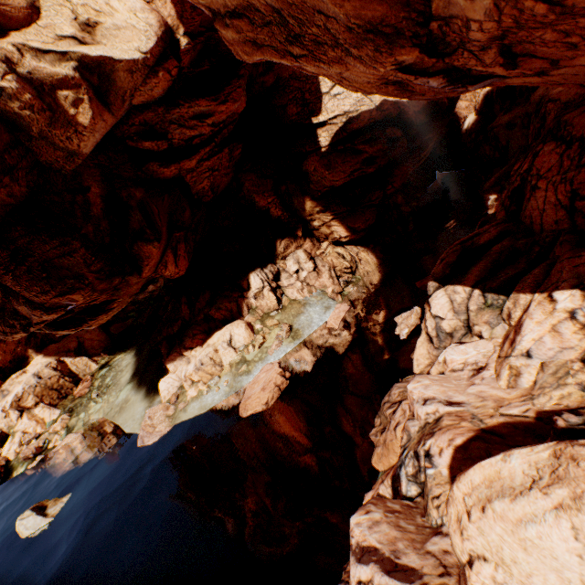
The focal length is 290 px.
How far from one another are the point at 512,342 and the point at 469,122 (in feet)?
175

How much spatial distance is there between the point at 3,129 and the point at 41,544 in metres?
26.0

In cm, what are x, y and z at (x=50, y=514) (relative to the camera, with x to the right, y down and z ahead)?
(-1838, 1685, 2223)

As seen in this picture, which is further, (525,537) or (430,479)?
(430,479)

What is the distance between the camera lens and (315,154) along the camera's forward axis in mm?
28812

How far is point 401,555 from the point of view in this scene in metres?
5.18

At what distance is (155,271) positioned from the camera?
24531 millimetres

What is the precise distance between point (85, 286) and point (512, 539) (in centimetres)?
2489

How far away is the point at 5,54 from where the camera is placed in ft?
43.2

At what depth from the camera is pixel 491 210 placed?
30.3 m

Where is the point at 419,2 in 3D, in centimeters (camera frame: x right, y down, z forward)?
(367, -842, 848)

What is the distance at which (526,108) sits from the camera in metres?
34.2

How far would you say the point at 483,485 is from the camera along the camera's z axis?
11.5 ft

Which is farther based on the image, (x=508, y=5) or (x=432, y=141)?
(x=432, y=141)

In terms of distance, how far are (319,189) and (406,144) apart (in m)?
11.1

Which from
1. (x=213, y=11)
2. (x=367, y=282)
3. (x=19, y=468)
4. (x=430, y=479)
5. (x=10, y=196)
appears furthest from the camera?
(x=19, y=468)

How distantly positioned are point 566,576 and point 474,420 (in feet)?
15.5

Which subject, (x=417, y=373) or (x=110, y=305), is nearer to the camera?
(x=417, y=373)

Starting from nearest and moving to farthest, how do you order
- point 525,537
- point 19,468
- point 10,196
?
point 525,537, point 10,196, point 19,468

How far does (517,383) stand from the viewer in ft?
24.8

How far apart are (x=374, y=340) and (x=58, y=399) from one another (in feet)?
146

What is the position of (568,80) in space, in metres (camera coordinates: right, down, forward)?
(9.60, -7.37, 10.19)

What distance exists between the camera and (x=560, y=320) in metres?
7.39
